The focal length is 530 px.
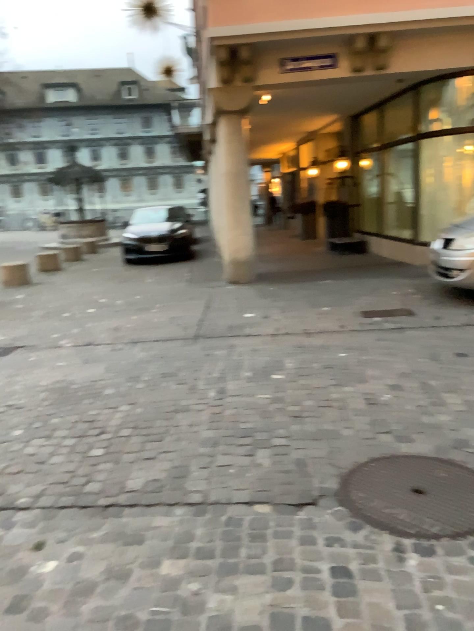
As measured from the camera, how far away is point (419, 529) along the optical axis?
7.08ft

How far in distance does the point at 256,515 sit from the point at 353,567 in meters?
0.51

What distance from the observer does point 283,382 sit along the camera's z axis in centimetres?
387

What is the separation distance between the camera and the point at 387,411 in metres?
3.26

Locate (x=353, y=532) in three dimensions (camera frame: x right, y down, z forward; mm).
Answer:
(480, 919, 2164)

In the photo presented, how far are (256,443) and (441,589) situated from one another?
131 centimetres

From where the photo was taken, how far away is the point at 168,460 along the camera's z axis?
2.86m

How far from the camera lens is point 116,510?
2439 mm

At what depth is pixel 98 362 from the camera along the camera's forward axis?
182 inches

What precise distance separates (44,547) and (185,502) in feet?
2.05

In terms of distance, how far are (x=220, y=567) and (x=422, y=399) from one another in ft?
6.28

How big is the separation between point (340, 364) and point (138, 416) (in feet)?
5.38

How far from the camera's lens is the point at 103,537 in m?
2.24

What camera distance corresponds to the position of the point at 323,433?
9.99 ft

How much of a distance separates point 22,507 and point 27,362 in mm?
2424

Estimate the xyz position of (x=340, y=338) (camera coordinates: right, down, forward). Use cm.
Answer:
(97, 27, 489)

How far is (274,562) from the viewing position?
6.59ft

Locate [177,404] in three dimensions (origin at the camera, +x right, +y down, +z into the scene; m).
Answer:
(-0.40, 0.65, 3.61)
